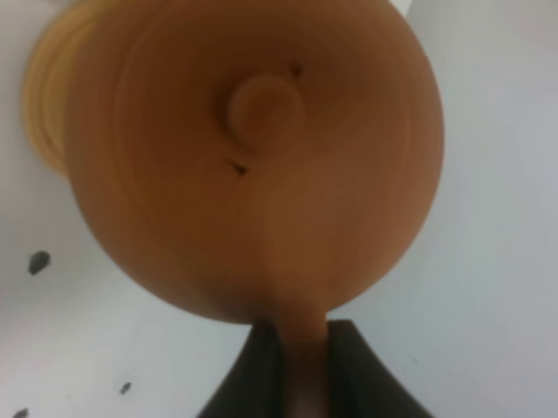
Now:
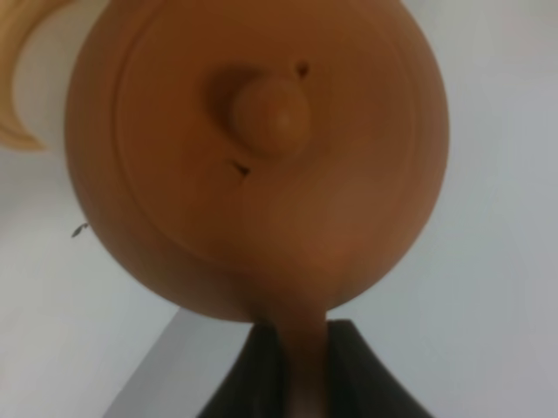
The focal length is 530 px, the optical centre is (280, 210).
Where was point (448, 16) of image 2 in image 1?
out of view
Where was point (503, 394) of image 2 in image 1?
out of view
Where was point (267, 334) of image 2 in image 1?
on the gripper
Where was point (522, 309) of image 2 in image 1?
out of view
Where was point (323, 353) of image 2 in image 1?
on the gripper
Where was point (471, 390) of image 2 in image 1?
out of view
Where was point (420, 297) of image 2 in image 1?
[538, 237]
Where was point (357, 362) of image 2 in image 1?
on the gripper
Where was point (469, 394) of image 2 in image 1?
out of view
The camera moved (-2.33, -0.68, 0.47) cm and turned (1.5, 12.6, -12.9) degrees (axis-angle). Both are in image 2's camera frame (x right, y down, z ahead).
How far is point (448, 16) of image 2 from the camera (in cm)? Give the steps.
Same point in image 1: out of view, so can't triangulate
Depth ≈ 42.1 cm
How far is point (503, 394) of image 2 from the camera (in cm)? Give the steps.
Same point in image 1: out of view, so can't triangulate
Depth ≈ 46.7 cm
